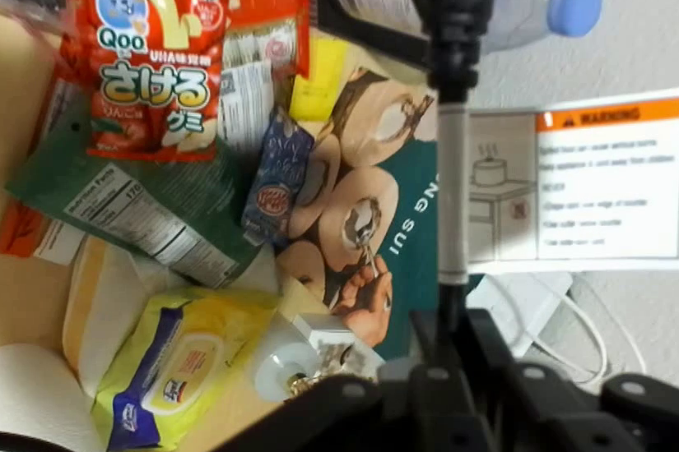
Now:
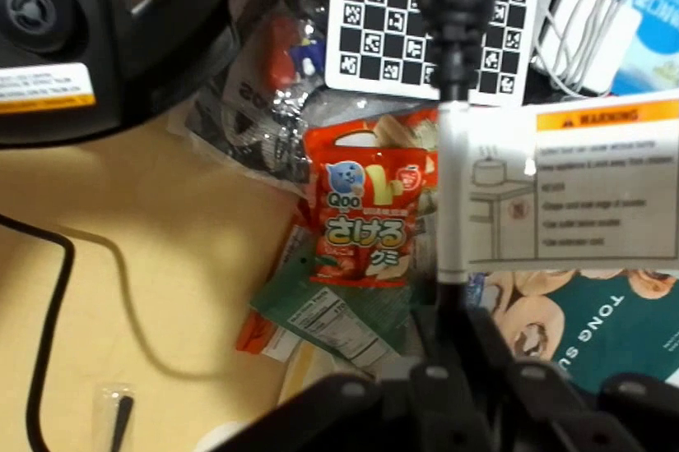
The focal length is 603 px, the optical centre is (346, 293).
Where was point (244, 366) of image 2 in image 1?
[10, 275]
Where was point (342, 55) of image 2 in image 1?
out of view
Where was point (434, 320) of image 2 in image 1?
on the gripper
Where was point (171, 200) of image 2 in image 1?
out of view
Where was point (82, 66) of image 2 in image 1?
out of view
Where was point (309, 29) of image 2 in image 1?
out of view
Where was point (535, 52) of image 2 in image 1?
out of view
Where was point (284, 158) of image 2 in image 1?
out of view
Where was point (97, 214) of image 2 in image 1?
out of view
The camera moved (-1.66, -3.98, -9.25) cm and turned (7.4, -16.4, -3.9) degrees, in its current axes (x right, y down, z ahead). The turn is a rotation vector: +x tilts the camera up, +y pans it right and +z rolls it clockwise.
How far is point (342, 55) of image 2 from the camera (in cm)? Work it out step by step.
Match in image 1: out of view, so can't triangulate
Depth: about 52.5 cm
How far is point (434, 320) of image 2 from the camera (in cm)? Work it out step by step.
Match in image 1: it moves with the camera, so can't triangulate
Depth: about 15.9 cm
